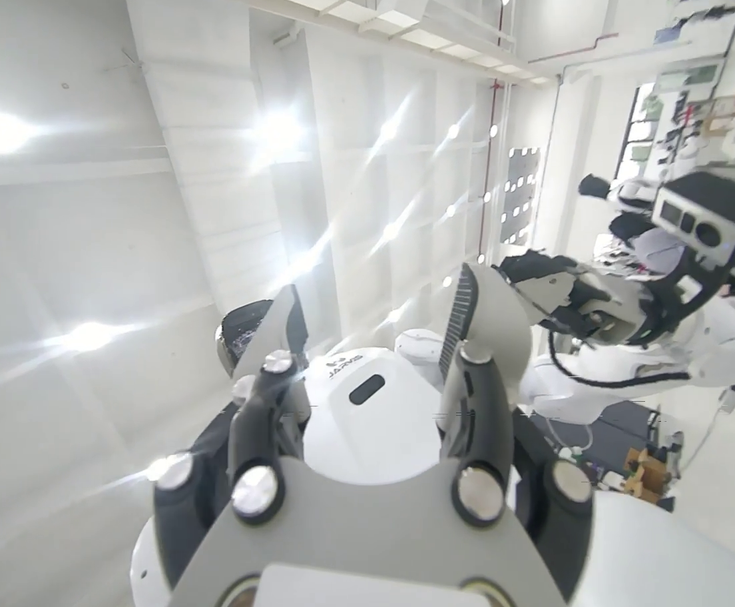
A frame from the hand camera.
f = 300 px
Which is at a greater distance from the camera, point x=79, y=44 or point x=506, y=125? Measured from the camera, the farther of point x=79, y=44 and point x=506, y=125 is point x=506, y=125.
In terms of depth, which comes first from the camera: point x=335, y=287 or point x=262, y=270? Between point x=262, y=270 and point x=335, y=287, the nearer to the camera turns out to be point x=262, y=270.
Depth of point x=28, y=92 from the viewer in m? From where the picture was taken, point x=28, y=92 is about 2.77 m away.
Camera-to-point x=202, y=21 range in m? Point x=202, y=21 sits 3.10 m from the camera.
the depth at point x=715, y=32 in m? The range from the camera to point x=715, y=32 is 3.76 m.
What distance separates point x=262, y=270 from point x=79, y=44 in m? Point x=262, y=270 and point x=79, y=44 are 2.95 m apart.
